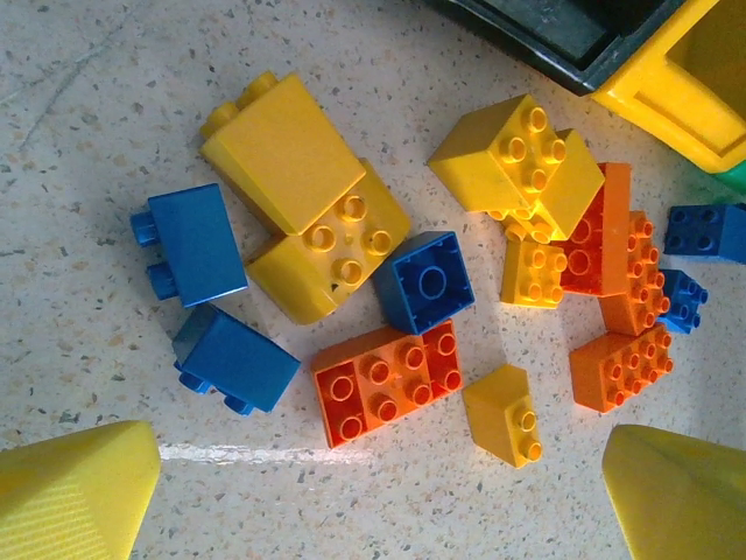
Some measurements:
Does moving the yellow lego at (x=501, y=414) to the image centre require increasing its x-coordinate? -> no
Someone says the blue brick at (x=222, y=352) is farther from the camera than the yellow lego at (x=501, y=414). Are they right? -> no
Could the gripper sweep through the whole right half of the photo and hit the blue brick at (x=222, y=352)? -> no
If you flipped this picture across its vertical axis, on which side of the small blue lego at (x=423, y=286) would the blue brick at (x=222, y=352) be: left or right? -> right
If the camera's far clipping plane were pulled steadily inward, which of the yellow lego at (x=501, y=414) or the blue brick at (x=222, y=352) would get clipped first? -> the yellow lego
